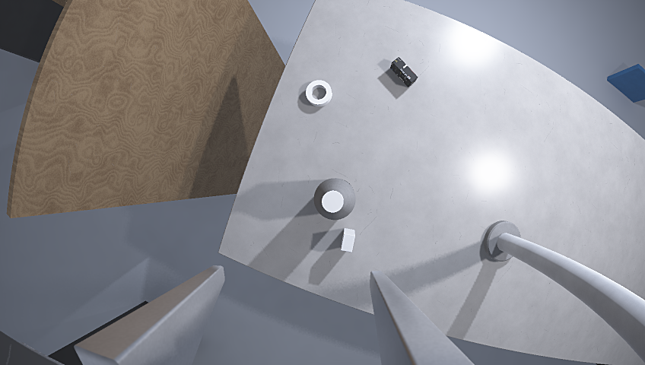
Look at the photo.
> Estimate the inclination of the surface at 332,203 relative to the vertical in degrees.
~90 deg
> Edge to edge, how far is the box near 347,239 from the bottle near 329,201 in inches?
~1.4 in
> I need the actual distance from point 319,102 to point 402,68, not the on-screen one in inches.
~7.3 in
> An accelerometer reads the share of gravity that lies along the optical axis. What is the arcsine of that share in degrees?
~85 deg
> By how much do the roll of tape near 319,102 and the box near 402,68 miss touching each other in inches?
~5.4 in
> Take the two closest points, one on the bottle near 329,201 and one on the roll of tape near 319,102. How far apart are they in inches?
~6.1 in
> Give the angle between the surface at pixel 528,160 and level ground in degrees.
~0 deg
